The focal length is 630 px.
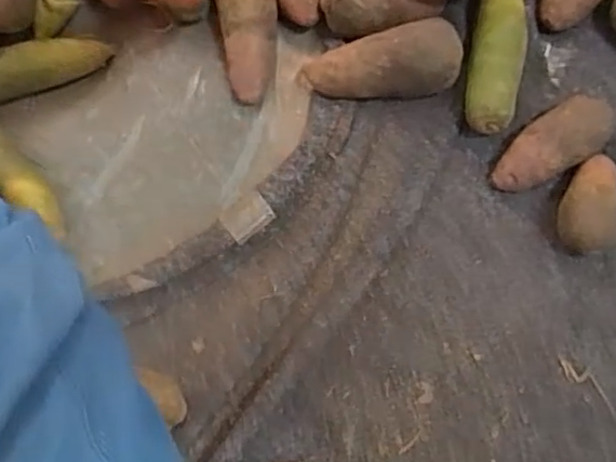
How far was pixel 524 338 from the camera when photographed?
2.102 ft

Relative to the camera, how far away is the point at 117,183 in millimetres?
697

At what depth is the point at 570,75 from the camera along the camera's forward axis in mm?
717

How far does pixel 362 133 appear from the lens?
2.334ft

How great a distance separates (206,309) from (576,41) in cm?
51.7

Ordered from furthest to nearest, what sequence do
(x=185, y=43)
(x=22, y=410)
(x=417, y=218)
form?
1. (x=185, y=43)
2. (x=417, y=218)
3. (x=22, y=410)

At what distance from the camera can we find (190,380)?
62.4 centimetres

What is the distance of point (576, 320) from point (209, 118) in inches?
17.85

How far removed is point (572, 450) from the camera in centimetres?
60.5

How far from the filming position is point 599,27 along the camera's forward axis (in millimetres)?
725

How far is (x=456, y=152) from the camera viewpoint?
693 millimetres

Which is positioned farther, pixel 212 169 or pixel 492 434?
pixel 212 169

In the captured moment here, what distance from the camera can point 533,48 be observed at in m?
0.732

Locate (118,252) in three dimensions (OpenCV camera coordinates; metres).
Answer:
(-0.204, 0.023, 0.680)

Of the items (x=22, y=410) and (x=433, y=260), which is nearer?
(x=22, y=410)

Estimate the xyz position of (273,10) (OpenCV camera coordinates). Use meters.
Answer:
(-0.038, -0.244, 0.699)

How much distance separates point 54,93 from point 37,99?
0.021 metres

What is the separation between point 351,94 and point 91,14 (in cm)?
31.9

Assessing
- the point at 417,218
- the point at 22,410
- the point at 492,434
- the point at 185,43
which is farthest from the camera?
the point at 185,43

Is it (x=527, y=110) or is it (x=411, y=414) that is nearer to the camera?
(x=411, y=414)

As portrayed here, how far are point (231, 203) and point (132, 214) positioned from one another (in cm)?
10.9

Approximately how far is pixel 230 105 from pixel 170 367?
30.0 centimetres

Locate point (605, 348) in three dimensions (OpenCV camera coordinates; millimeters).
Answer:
(297, 118, 627)
